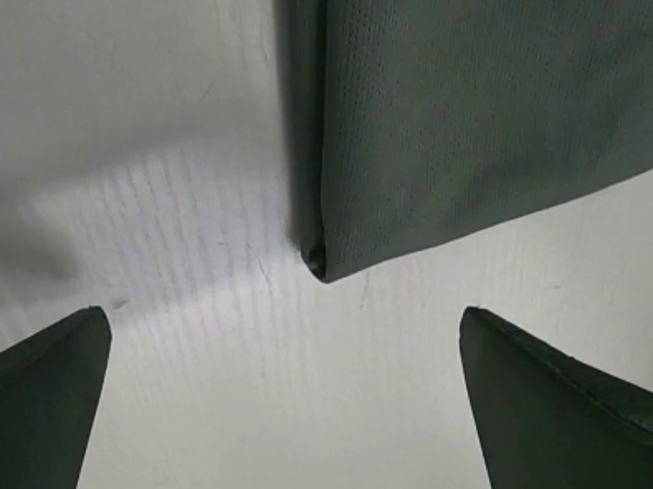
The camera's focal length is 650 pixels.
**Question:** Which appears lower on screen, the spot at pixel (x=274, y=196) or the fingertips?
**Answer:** the fingertips

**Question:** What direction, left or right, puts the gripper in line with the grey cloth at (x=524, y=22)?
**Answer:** right

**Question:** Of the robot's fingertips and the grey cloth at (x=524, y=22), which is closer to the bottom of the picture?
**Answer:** the robot's fingertips

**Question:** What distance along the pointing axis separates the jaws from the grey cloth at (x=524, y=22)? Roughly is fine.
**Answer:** around 0.06 m

